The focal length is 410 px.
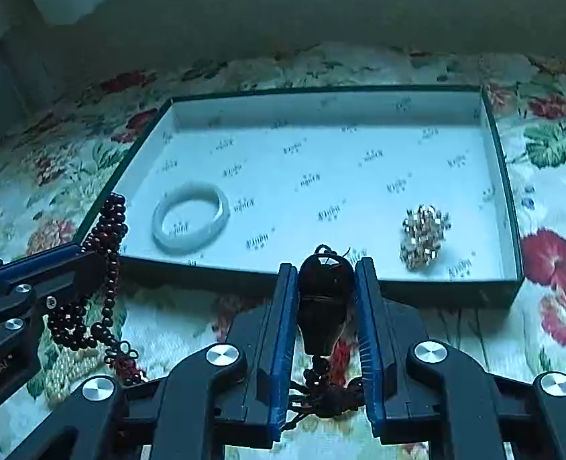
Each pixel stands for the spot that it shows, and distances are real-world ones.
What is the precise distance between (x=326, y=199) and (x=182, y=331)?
15.4cm

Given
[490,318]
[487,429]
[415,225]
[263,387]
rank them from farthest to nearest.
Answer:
1. [415,225]
2. [490,318]
3. [263,387]
4. [487,429]

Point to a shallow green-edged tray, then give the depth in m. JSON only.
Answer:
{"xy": [502, 194], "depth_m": 0.266}

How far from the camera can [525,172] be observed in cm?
30.3

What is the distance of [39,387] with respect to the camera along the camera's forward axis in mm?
269

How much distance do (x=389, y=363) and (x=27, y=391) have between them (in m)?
0.314

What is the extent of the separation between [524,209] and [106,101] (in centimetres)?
59.9

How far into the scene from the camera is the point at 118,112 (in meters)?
0.556

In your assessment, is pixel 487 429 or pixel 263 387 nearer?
pixel 487 429

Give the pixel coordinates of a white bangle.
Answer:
(190, 218)

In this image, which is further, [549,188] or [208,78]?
[208,78]

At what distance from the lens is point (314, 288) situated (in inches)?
4.83

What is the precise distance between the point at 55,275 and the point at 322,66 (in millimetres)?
422

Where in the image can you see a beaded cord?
(323, 305)

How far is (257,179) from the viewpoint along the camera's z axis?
0.366 metres

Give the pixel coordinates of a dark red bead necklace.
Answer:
(112, 223)

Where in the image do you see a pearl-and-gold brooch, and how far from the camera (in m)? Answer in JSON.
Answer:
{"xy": [424, 237], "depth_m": 0.270}

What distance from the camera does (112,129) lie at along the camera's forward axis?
52.3cm

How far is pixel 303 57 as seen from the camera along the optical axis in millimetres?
511

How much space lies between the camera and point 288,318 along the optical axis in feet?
0.328

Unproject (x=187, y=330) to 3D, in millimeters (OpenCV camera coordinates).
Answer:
(-68, 72, 282)

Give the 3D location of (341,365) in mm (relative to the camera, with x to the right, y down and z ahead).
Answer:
(33, 83, 240)
